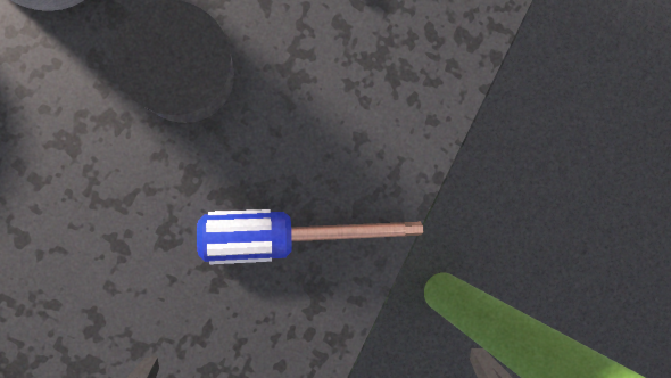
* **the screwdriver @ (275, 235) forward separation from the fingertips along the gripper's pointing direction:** 72 mm.
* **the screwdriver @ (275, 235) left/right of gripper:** Left.
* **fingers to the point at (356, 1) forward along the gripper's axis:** 138 mm.
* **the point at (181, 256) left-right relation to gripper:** Left.
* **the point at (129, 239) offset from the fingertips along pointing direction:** 85 mm.
